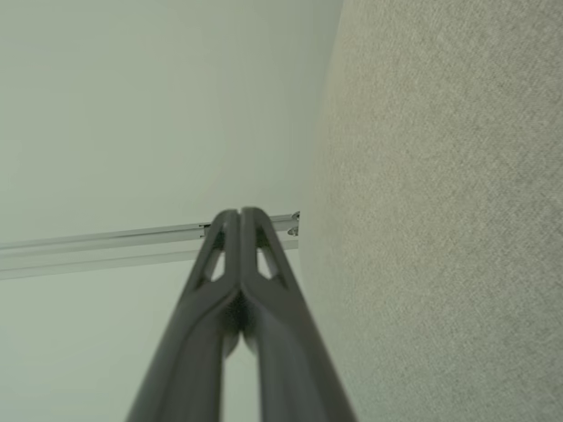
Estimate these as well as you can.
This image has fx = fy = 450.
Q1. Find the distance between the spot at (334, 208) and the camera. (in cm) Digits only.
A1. 45.3

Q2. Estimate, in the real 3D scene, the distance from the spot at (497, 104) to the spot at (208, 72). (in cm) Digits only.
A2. 71.1

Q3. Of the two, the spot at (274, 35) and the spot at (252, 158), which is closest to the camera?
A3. spot at (274, 35)

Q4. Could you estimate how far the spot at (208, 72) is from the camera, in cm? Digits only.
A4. 84.8

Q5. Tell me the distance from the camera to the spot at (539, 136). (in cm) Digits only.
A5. 19.6

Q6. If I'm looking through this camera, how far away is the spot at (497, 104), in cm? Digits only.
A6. 21.7

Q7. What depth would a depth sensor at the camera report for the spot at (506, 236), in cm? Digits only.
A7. 22.3

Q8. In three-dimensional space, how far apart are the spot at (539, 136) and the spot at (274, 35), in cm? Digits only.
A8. 68.6

